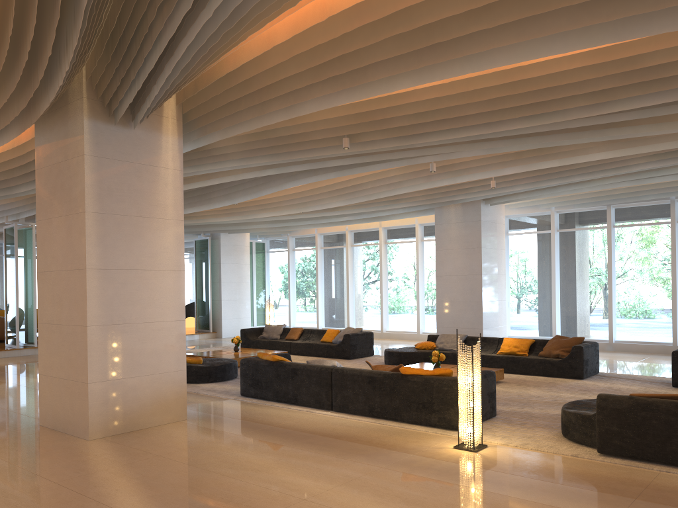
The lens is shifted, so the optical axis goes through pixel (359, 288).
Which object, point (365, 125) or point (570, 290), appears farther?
point (570, 290)

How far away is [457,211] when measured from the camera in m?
13.9

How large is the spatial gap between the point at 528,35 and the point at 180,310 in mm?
5000

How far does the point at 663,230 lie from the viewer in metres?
13.6

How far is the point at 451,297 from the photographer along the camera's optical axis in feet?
46.1

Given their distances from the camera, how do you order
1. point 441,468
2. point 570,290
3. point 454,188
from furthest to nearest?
point 570,290
point 454,188
point 441,468

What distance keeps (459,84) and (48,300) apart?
544cm

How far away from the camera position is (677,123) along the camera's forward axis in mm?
7162

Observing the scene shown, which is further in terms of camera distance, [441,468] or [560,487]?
[441,468]

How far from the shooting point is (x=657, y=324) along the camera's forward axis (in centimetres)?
1366

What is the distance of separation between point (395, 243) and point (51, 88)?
13.3 metres

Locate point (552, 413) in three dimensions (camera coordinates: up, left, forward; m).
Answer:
(-1.57, -2.41, 7.31)

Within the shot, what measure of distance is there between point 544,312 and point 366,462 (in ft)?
36.2

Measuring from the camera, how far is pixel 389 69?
543 centimetres

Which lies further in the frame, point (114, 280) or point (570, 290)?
point (570, 290)

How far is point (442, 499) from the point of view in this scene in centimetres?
447

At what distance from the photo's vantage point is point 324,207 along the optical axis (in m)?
13.9

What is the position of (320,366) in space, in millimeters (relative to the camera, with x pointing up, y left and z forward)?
(-1043, 513, 7816)

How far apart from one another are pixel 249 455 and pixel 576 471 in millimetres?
3029

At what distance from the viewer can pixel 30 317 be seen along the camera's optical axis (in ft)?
50.7

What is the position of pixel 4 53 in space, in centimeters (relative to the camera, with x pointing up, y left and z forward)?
(214, 324, 536)

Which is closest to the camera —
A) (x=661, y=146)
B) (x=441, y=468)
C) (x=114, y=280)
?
(x=441, y=468)

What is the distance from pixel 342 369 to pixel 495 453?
247 centimetres
